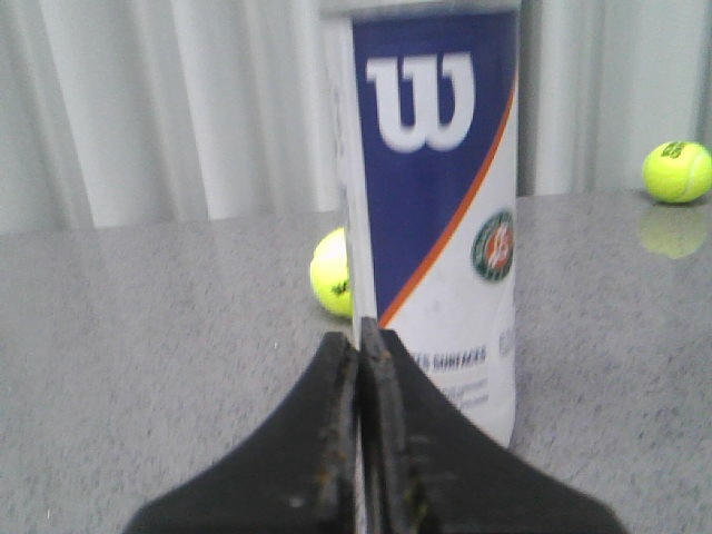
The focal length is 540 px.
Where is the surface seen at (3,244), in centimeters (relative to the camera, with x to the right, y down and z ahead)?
(-41.8, 0.2, 65.2)

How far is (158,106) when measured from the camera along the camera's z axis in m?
0.64

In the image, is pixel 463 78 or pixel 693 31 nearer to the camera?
pixel 463 78

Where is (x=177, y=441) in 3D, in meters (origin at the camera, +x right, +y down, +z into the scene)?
(-0.096, 0.106, 0.294)

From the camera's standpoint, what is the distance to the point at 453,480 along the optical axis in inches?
2.52

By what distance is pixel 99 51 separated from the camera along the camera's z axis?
604mm

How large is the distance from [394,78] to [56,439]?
271 mm

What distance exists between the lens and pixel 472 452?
0.07m

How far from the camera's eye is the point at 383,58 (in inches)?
7.08

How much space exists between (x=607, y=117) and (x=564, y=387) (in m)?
0.46

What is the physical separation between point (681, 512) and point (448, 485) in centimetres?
21.9

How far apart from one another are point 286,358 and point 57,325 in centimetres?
20.6

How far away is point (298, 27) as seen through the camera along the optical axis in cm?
59.9

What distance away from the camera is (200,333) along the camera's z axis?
404mm

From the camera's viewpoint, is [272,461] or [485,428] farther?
[485,428]

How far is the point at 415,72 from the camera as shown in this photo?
0.587ft

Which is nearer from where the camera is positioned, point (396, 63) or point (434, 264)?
point (396, 63)

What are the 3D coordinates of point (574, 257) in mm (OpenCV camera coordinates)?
(188, 13, 473)

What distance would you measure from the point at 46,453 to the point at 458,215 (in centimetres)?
25.6

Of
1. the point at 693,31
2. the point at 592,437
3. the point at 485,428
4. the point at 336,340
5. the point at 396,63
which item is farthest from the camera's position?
the point at 693,31

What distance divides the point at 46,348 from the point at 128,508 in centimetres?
19.9

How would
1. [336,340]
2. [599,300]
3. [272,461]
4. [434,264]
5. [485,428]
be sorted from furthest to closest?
[599,300], [485,428], [434,264], [336,340], [272,461]

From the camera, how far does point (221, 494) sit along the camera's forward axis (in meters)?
0.06
